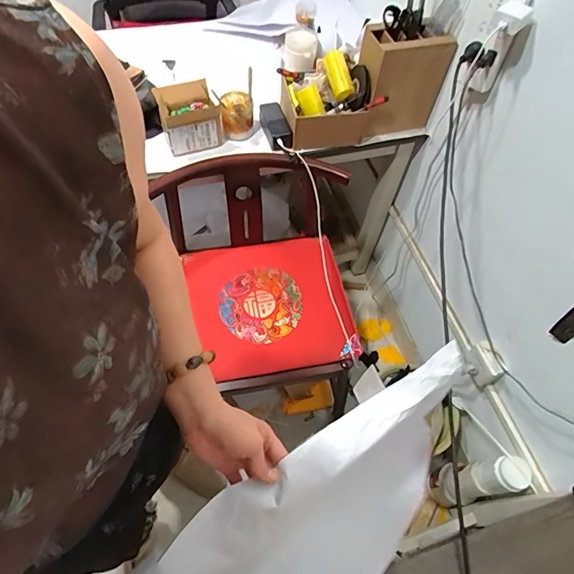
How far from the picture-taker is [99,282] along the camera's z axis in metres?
0.245

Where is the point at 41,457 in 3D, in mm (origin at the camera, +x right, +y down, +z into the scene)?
(-141, 98, 234)

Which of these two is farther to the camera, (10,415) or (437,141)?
(437,141)

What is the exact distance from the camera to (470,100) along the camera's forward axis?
91.3cm

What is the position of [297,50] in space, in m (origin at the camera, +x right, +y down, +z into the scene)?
(0.029, -0.643, 1.096)

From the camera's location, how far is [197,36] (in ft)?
4.742

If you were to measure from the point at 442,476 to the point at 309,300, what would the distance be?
693 mm

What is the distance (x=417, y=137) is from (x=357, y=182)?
0.495 meters

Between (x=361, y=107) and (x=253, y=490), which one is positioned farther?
(x=361, y=107)

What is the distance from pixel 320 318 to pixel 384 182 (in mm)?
622

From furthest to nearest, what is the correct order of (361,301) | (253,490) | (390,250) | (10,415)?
(361,301) > (390,250) > (253,490) > (10,415)

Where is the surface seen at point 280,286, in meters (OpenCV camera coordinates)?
(-0.019, -0.001, 1.156)

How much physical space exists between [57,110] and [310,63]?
1111mm

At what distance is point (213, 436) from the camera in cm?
44.0

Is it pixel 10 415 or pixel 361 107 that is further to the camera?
pixel 361 107

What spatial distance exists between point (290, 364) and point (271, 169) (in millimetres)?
501

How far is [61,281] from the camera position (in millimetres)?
221

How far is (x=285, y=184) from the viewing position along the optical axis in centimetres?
202.5

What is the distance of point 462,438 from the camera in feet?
3.977

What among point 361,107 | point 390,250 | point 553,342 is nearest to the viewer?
point 553,342

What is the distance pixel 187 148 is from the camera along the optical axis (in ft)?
3.305

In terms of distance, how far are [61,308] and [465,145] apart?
3.519 ft

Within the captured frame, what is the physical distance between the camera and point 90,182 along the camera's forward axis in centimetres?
22.2
